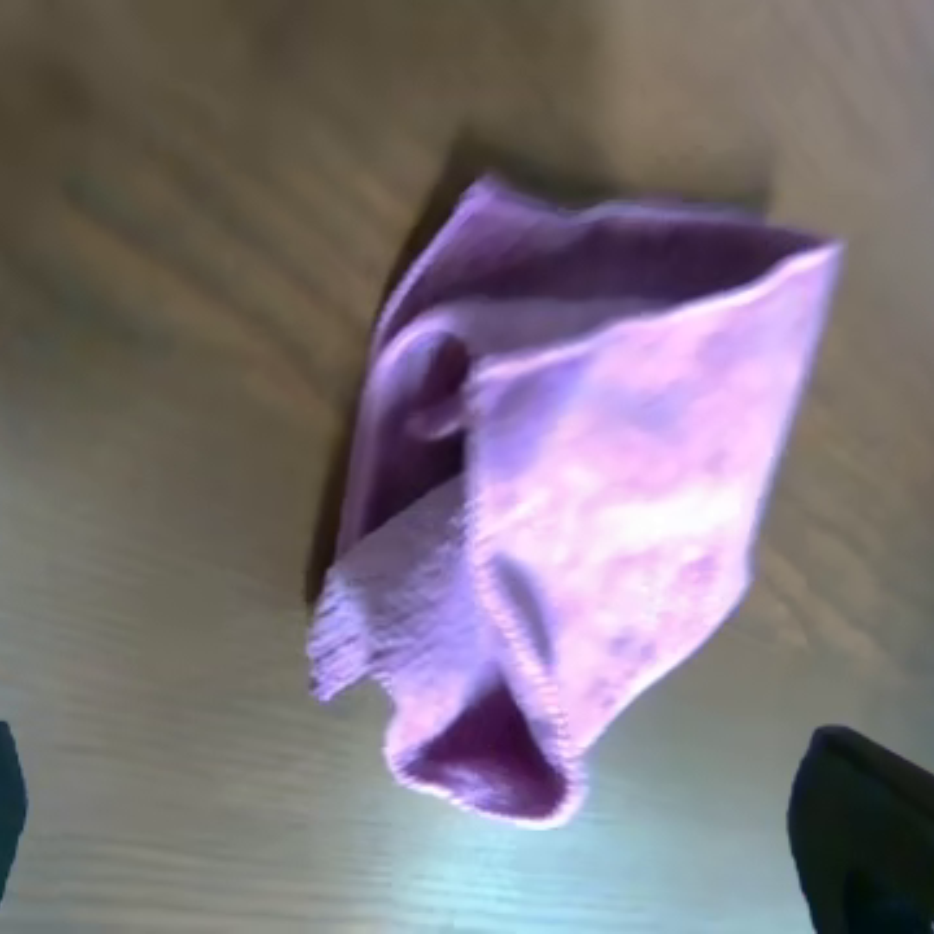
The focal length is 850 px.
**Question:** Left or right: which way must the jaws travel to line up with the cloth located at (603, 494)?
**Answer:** right

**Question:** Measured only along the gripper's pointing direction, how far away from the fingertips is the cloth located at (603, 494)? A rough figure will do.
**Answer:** 11 centimetres

